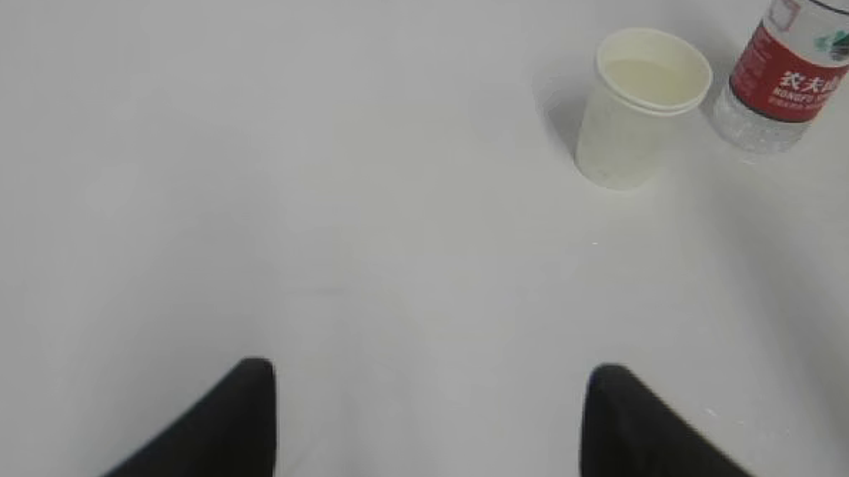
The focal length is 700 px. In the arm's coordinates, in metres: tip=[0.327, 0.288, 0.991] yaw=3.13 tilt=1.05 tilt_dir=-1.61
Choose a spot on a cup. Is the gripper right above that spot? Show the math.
Cup: at (638, 109)
Where the gripper would land: below the picture
Offset right in the picture: about 0.124 m
Offset up in the picture: about 0.244 m
Picture right, in the arm's axes = (cos(yaw), sin(yaw)) = (cos(3.13), sin(3.13)) = (-1.000, 0.012)
Picture up, in the arm's axes = (-sin(yaw), cos(yaw)) = (-0.012, -1.000)
Move = offset right * picture right + offset up * picture up = 0.124 * (-1.000, 0.012) + 0.244 * (-0.012, -1.000) = (-0.127, -0.243) m
Goal = tip + move = (0.327, 0.288) + (-0.127, -0.243) = (0.200, 0.045) m
Distance to move = sqrt((-0.127)^2 + (-0.243)^2) = 0.274 m
Lined up (within 0.02 m)? 0.274 >= 0.02, so no
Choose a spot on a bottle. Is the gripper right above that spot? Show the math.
Bottle: at (801, 54)
Where the gripper would land: below the picture
Offset right in the picture: about 0.231 m
Offset up in the picture: about 0.293 m
Picture right, in the arm's axes = (cos(yaw), sin(yaw)) = (cos(3.13), sin(3.13)) = (-1.000, 0.012)
Picture up, in the arm's axes = (-sin(yaw), cos(yaw)) = (-0.012, -1.000)
Move = offset right * picture right + offset up * picture up = 0.231 * (-1.000, 0.012) + 0.293 * (-0.012, -1.000) = (-0.235, -0.290) m
Goal = tip + move = (0.327, 0.288) + (-0.235, -0.290) = (0.092, -0.002) m
Distance to move = sqrt((-0.235)^2 + (-0.290)^2) = 0.373 m
Lined up (within 0.02 m)? 0.373 >= 0.02, so no
